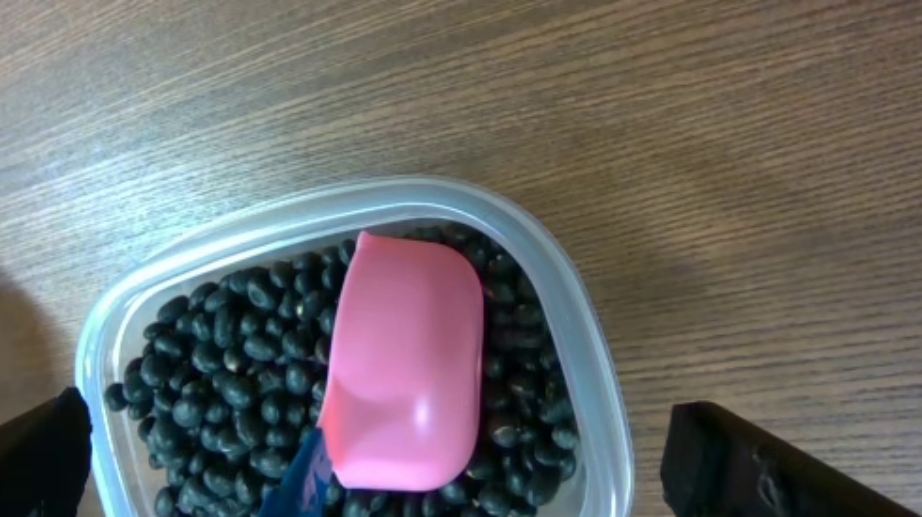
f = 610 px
To bring the tool in line with the tub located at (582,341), nudge it right.
The scoop sits 6.4 cm from the gripper's fingertips.
Depth-wise, along the approach, the tub lies in front of the fingers by 4.7 cm.
